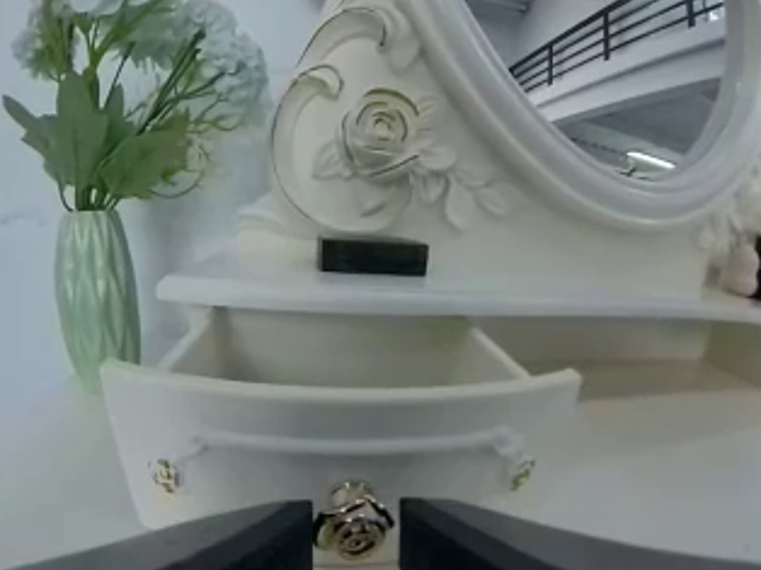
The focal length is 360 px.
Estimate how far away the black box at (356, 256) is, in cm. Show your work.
Real size ≈ 6.3 cm
Edges: (318, 255), (427, 259)
Size in pixels = √((427 − 318)² + (259 − 255)²) = 109 px
Distance from the camera = focal length × real size ÷ size in pixels = 360 × 6.3 ÷ 109 = 20.8 cm
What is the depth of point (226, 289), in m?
0.166
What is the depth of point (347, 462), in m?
0.111
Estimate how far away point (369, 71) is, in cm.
25.4
